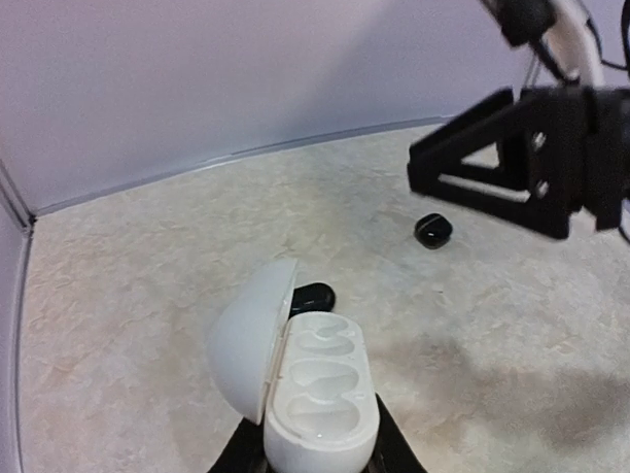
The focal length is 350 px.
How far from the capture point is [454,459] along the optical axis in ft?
0.94

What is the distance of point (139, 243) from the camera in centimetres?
44.9

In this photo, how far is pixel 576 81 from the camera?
12.8 centimetres

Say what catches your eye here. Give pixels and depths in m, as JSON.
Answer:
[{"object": "white charging case", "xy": [318, 393], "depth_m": 0.068}]

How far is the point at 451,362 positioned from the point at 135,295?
385 millimetres

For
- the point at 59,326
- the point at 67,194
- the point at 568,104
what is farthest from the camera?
the point at 67,194

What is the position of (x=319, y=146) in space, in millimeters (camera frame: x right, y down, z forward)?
(8, -160, 613)

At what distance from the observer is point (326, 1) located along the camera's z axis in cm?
46.3

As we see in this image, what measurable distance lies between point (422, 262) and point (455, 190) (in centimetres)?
31.8

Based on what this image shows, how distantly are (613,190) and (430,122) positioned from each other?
25.55 inches

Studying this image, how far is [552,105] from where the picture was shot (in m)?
0.11

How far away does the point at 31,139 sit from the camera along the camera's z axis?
413mm

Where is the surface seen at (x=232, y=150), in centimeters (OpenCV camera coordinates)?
(-14.8, -15.2, 60.2)

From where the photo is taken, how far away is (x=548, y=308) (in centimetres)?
40.6

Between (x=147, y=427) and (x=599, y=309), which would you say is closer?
(x=147, y=427)

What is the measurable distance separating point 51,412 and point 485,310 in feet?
1.76

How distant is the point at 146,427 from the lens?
294 millimetres
